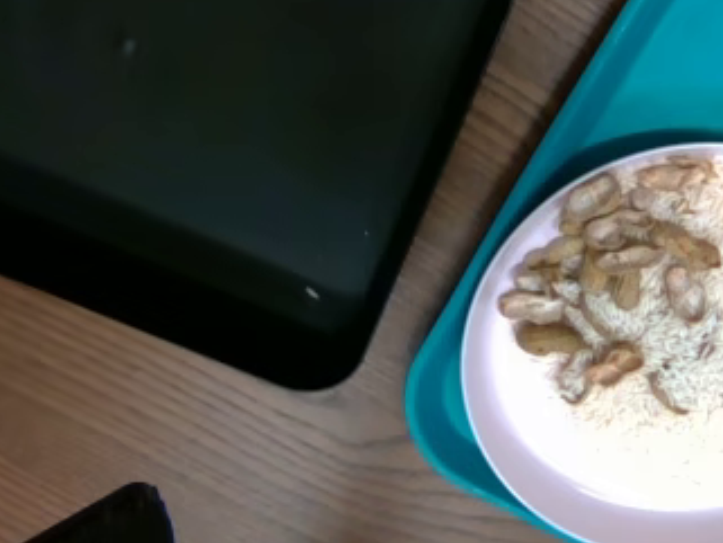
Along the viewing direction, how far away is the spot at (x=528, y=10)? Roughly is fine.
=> 268 millimetres
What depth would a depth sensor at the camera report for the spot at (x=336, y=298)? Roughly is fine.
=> 320 millimetres
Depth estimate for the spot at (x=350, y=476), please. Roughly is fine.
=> 353 millimetres
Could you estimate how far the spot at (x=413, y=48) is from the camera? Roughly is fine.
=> 277 millimetres
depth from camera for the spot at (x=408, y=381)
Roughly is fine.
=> 309 millimetres
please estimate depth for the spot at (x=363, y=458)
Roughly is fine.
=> 348 millimetres
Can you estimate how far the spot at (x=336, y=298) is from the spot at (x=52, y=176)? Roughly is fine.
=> 128 millimetres
